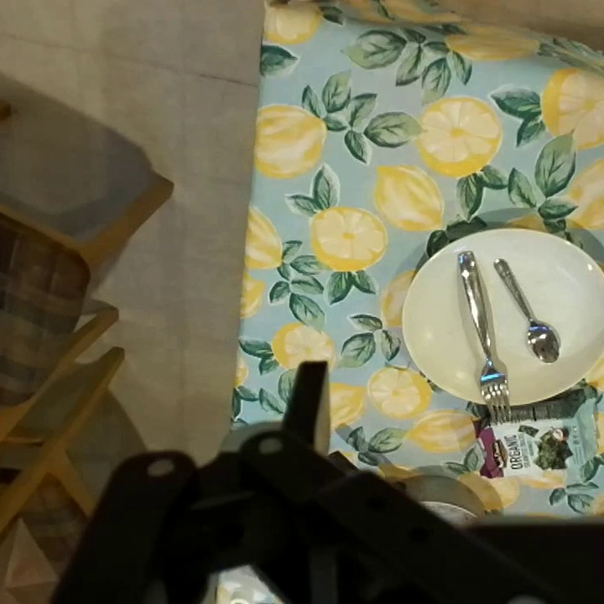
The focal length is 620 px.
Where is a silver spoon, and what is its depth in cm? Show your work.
Pixel: (544, 341)
Opposite edges: (495, 267), (556, 360)
Span in pixels = sqrt((556 - 495)**2 + (360 - 267)**2) = 111 px
Actual span ~ 12.4 cm
Depth = focal length * actual span / span in pixels = 620 * 12.4 / 111 = 69.3 cm
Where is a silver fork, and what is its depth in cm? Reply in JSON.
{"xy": [492, 376], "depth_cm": 68.0}
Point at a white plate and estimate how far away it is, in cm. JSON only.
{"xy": [559, 273], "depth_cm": 63.0}
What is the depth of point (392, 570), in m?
0.08
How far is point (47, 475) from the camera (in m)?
1.35
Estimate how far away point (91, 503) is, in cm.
152.6
